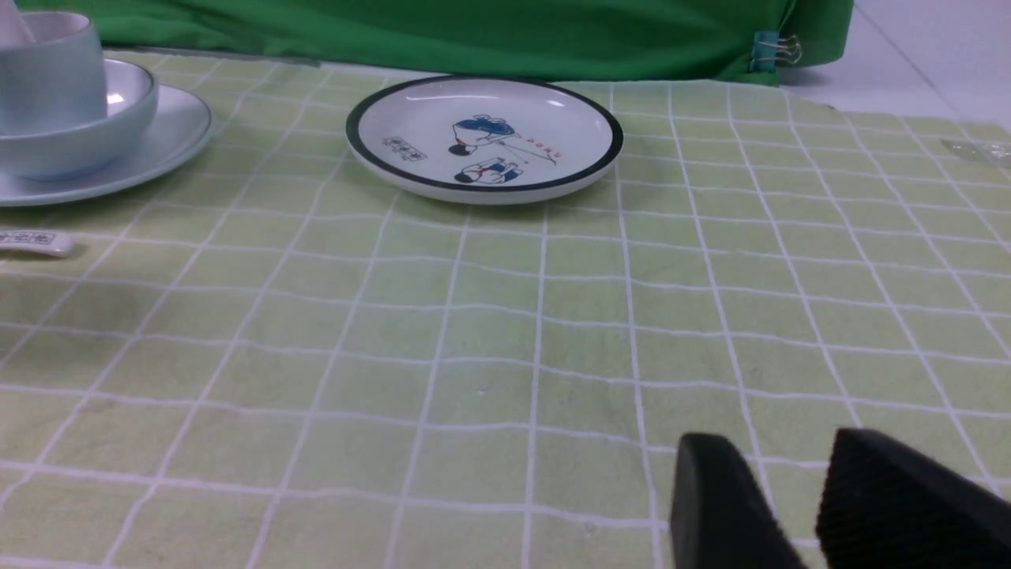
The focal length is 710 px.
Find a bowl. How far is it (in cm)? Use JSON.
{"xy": [58, 155], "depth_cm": 40.6}
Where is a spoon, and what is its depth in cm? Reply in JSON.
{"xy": [40, 242], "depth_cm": 39.1}
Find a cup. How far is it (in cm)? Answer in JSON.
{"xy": [50, 68], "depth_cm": 40.1}
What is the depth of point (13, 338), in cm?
33.8
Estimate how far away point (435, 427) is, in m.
0.306
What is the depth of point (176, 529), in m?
0.261
